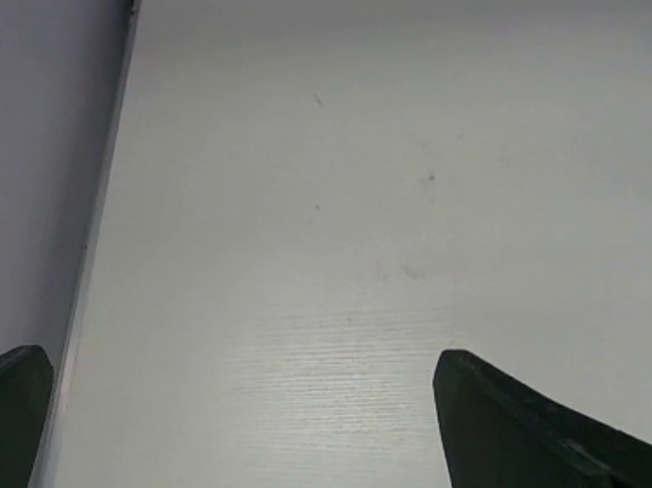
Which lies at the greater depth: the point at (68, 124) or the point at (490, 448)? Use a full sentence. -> Looking at the point at (68, 124) and the point at (490, 448), the one further back is the point at (68, 124).
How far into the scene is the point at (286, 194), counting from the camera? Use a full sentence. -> The z-distance from the camera to the point at (286, 194) is 582 mm.
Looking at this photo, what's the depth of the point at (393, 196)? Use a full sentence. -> The depth of the point at (393, 196) is 567 mm.
